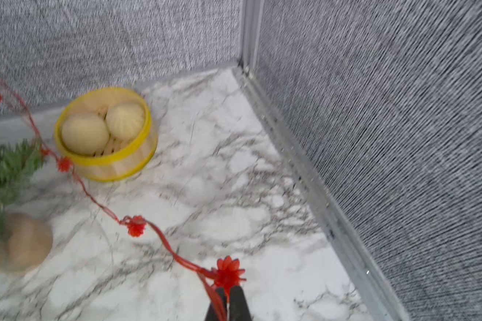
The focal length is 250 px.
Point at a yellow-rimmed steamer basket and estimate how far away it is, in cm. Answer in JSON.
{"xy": [116, 162], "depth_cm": 40.6}
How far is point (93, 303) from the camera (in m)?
0.346
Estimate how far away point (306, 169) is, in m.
0.508
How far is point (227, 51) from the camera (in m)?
0.586
